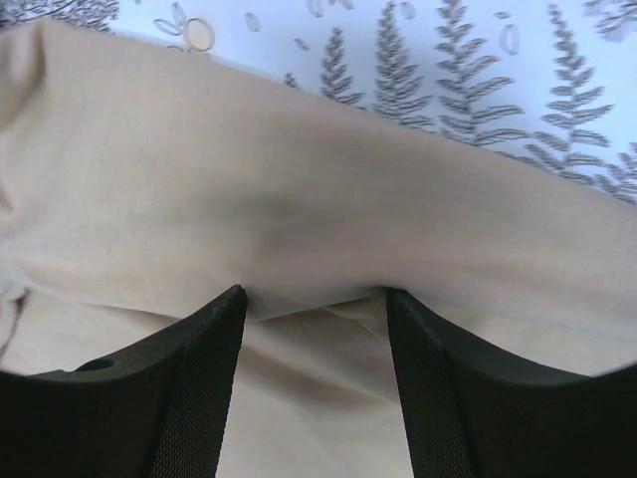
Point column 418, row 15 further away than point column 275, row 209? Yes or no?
No.
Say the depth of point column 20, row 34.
13.9cm.
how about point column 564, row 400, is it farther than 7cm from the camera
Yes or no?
No.
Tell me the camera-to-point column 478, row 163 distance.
12.4cm.
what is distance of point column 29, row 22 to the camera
14.1cm.
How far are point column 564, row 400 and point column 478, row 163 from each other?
9.3cm.
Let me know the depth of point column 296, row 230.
14.1cm.
